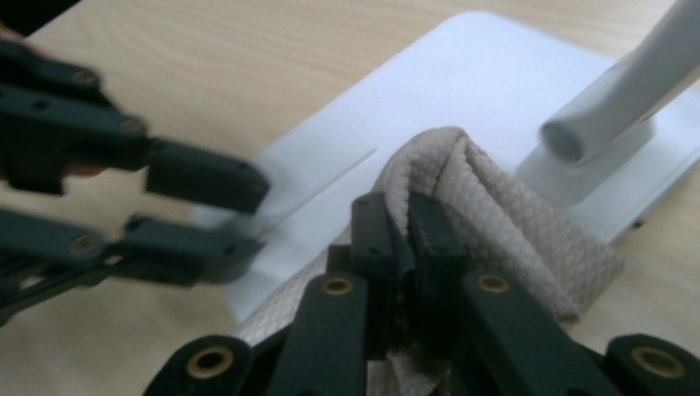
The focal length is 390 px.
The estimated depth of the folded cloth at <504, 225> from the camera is 3 inches.
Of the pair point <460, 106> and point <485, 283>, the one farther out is point <460, 106>.
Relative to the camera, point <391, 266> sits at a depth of 3 inches.
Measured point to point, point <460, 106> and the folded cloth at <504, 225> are 3 inches apart.
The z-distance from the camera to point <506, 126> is 6 inches.
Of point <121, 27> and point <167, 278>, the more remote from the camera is point <121, 27>.
